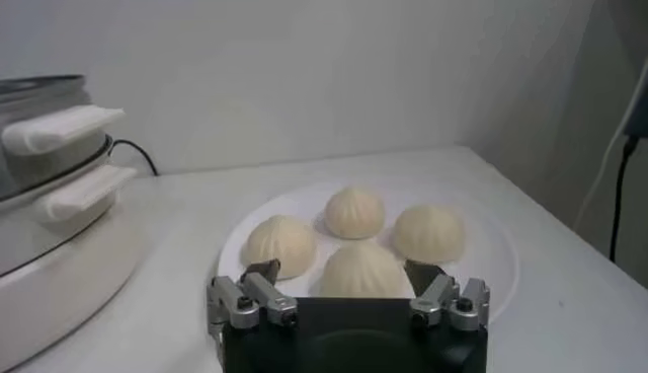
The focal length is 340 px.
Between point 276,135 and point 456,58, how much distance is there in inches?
14.25

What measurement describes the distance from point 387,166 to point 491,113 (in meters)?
0.238

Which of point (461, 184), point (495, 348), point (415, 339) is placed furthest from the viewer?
point (461, 184)

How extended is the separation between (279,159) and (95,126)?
404mm

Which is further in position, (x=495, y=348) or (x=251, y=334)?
(x=495, y=348)

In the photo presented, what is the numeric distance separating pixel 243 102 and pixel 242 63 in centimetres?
7.0

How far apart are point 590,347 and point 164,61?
693 mm

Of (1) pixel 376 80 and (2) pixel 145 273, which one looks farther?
(1) pixel 376 80

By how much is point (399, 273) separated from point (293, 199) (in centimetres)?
21.3

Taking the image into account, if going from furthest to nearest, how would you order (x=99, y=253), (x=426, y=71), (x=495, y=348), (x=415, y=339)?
1. (x=426, y=71)
2. (x=99, y=253)
3. (x=495, y=348)
4. (x=415, y=339)

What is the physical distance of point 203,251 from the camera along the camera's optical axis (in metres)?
0.418

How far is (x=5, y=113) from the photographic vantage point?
0.820ft

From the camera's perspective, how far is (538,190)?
2.417 feet

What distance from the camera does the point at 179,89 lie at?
24.18 inches

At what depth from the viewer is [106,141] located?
35.9 cm

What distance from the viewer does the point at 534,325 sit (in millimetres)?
292

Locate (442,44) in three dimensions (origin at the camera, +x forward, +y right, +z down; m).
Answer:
(0.597, 0.206, -0.261)

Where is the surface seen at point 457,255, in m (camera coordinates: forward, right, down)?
(0.357, 0.138, 0.070)

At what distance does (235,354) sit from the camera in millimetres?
126

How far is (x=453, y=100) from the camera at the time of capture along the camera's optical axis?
0.642 m

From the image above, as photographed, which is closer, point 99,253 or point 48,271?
point 48,271

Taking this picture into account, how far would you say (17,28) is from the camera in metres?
0.564

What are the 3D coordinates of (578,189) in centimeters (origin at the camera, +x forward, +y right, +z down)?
(73.9, 55.7, -0.3)
